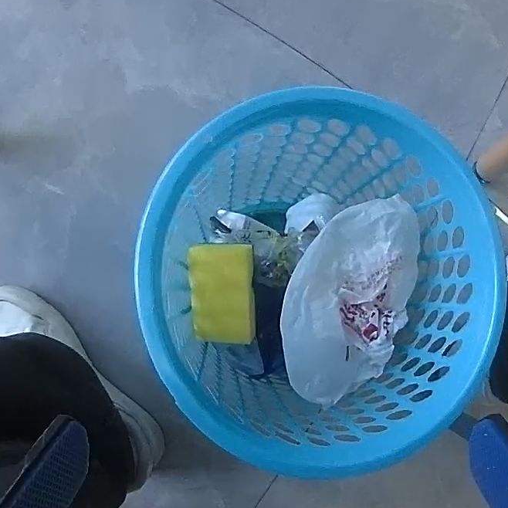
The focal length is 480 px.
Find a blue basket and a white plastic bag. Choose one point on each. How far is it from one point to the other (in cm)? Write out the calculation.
Blue basket: at (472, 314), depth ≈ 34.5 cm
White plastic bag: at (348, 291), depth ≈ 37.4 cm
Offset across the image ≈ 9.6 cm
Depth offset = 37.4 − 34.5 = 2.9 cm
Straight-line distance = √(offset across the image² + depth offset²) = √(9.6² + 2.9²) = 10.0 cm
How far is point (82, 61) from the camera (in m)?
0.504
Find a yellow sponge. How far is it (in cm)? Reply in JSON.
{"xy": [223, 292], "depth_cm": 41.1}
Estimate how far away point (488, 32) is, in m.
0.619
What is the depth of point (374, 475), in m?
0.560
